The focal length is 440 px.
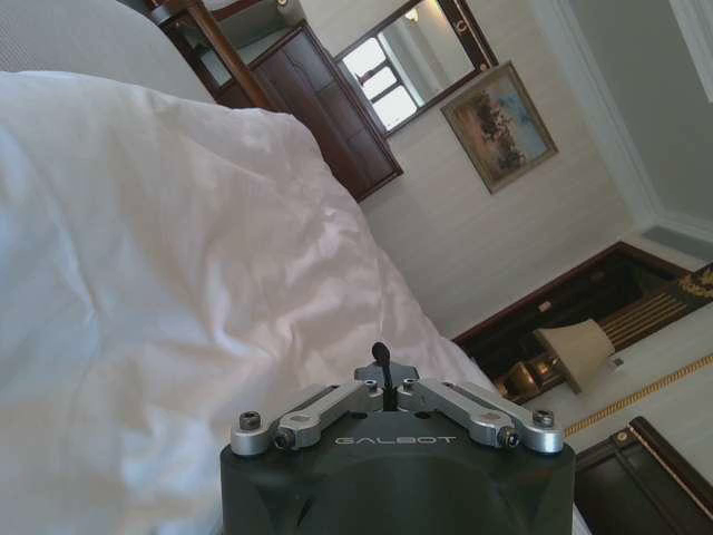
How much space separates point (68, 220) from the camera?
221 mm

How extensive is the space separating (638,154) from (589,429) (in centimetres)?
225.2

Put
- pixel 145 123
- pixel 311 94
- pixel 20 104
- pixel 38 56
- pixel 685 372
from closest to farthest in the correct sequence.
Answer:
pixel 20 104
pixel 145 123
pixel 38 56
pixel 685 372
pixel 311 94

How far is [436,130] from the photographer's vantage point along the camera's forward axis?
3.404 metres

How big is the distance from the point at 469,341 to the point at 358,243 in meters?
2.998

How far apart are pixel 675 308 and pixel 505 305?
4.471 feet

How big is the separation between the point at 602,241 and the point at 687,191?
73.0 centimetres

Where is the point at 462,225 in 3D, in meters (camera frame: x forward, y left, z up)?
(3.653, -0.866, 0.404)

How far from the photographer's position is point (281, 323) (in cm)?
45.3

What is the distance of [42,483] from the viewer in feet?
0.594

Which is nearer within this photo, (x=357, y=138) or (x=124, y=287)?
(x=124, y=287)

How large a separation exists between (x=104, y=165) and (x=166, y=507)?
0.194 metres

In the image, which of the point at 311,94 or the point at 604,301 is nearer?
the point at 311,94

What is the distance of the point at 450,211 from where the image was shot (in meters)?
3.614

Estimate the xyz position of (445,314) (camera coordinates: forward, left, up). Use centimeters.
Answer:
(391.0, -76.7, -36.0)

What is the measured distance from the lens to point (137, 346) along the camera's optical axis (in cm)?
27.1

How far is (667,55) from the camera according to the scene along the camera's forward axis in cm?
252.7

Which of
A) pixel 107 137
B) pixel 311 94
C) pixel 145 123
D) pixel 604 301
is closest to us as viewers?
pixel 107 137

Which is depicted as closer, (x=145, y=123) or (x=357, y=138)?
(x=145, y=123)

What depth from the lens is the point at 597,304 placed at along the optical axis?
3662 millimetres

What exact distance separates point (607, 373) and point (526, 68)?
224.3 cm

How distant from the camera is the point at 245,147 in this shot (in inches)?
25.05

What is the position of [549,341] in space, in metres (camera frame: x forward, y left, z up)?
(2.552, -1.113, -0.392)
